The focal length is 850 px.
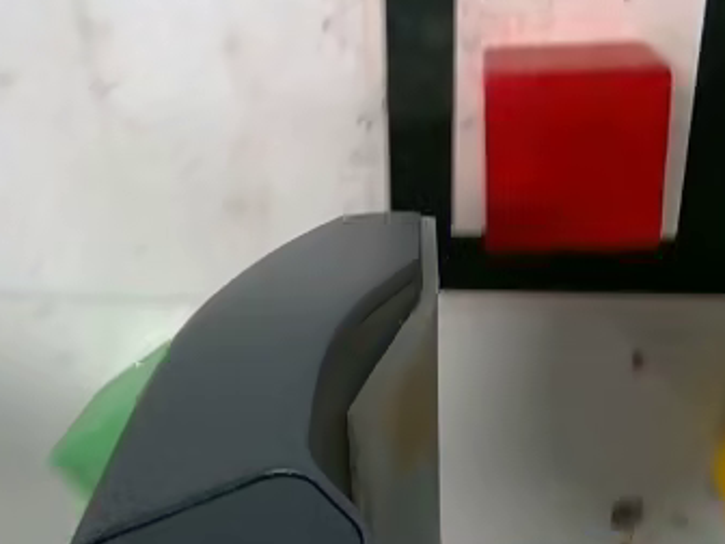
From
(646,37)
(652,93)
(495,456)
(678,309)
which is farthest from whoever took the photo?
(495,456)

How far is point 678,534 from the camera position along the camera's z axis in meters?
0.261

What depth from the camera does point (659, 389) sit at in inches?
9.58

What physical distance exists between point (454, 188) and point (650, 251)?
0.057 meters

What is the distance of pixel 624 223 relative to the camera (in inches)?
7.43

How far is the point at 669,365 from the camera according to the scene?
0.787 feet

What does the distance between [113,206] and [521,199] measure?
0.387ft

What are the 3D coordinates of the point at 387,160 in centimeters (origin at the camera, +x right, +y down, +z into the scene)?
(0.7, -2.9, 22.8)

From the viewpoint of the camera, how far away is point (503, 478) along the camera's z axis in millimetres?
261

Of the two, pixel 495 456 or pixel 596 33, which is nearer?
pixel 596 33

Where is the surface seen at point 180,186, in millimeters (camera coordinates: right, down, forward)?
(-50, -23, 238)

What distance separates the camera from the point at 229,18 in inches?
8.61

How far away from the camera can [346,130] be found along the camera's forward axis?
8.89 inches

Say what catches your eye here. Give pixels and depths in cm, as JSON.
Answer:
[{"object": "red cube", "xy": [579, 145], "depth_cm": 18.3}]

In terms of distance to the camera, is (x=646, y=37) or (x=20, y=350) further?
(x=20, y=350)

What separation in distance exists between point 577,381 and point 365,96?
0.336 feet

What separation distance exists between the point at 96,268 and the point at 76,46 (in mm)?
62

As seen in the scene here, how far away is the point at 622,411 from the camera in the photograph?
0.247 meters
